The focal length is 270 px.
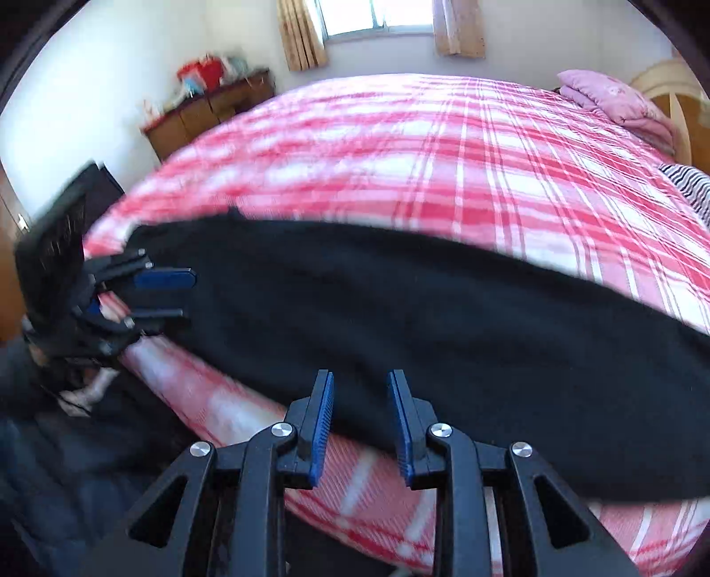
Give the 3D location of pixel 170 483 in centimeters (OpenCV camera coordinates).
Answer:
(-4.7, 4.5, 4.6)

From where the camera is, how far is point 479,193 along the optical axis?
24.9 centimetres

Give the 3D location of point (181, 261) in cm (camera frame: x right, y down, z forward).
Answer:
(-20.8, -5.2, 27.5)

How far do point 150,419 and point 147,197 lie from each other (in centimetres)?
55.0

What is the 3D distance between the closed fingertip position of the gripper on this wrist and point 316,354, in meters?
0.05

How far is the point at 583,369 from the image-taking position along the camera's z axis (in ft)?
0.34

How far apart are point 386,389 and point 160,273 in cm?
21.1

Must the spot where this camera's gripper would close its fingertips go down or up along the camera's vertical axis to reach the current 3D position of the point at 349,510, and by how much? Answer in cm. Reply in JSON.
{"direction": "down", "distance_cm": 7.2}

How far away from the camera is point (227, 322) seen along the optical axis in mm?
211

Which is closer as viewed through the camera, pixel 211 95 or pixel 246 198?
pixel 246 198

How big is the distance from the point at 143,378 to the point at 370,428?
0.24m

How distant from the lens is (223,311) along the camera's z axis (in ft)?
0.72

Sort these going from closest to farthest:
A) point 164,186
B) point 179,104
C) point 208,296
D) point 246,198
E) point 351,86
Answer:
point 208,296, point 246,198, point 164,186, point 351,86, point 179,104

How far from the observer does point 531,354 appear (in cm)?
12.3

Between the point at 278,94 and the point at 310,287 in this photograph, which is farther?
the point at 278,94

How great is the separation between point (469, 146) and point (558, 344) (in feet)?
1.12

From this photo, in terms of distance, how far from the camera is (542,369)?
0.380 ft

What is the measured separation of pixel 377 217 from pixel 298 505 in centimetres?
24.2

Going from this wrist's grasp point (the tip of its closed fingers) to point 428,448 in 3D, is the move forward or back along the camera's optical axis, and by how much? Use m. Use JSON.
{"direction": "back", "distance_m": 0.055}

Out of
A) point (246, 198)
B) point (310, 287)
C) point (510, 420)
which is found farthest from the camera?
point (246, 198)

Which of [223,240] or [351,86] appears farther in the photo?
[351,86]

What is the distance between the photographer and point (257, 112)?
2.651 feet

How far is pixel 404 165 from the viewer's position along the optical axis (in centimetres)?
31.5

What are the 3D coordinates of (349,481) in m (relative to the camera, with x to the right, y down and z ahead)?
(-0.004, 0.093, 0.124)

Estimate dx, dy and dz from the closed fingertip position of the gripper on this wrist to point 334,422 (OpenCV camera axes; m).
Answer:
(-0.014, 0.029, 0.015)

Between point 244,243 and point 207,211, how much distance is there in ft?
0.54

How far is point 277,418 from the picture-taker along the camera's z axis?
0.16 meters
